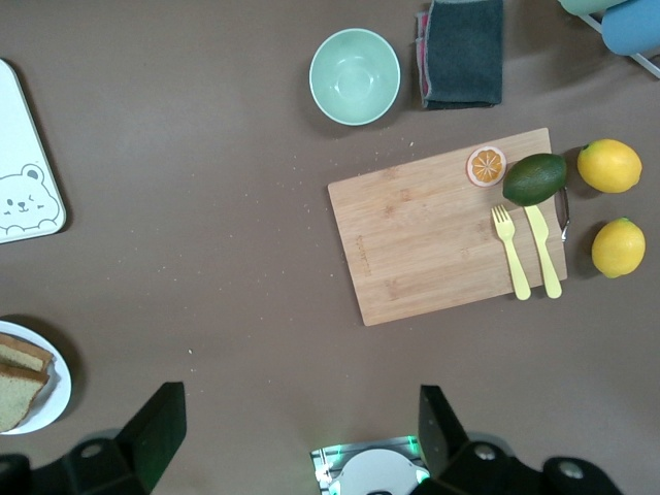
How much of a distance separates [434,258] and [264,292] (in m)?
0.279

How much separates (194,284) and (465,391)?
0.499 m

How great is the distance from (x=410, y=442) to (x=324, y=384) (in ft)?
0.644

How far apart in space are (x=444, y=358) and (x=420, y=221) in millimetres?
246

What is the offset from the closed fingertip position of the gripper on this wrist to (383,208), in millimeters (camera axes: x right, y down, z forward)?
(87, -121, 440)

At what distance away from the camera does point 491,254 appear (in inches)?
24.21

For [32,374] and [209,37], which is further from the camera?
[32,374]

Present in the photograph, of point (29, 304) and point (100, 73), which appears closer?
point (100, 73)

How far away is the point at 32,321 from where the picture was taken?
688mm

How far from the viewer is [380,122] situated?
58.8cm

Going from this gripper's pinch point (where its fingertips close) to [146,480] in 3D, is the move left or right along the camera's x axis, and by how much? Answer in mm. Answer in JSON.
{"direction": "left", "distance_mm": 45}

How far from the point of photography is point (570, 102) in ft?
1.877

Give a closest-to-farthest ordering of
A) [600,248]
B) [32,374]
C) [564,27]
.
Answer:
[564,27]
[600,248]
[32,374]

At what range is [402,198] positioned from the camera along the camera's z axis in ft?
1.965

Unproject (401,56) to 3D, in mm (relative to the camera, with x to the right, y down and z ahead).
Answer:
(98, -275, 565)

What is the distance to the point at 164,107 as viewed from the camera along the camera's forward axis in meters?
0.593

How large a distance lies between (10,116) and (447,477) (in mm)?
765

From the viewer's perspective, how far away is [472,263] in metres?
0.619

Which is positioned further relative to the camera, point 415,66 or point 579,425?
point 579,425

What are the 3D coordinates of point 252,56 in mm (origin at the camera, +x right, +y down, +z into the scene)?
(-116, -278, 572)

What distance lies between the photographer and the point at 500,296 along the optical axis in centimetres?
64.6

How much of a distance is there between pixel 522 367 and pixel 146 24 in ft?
2.613

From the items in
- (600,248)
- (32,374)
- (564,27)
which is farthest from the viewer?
(32,374)

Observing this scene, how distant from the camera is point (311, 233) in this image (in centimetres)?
63.2

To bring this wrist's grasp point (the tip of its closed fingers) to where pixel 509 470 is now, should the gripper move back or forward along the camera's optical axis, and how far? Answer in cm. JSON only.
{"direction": "back", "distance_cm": 6.4}

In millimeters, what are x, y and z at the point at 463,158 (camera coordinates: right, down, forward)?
(191, -133, 581)

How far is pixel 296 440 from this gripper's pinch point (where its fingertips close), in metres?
0.637
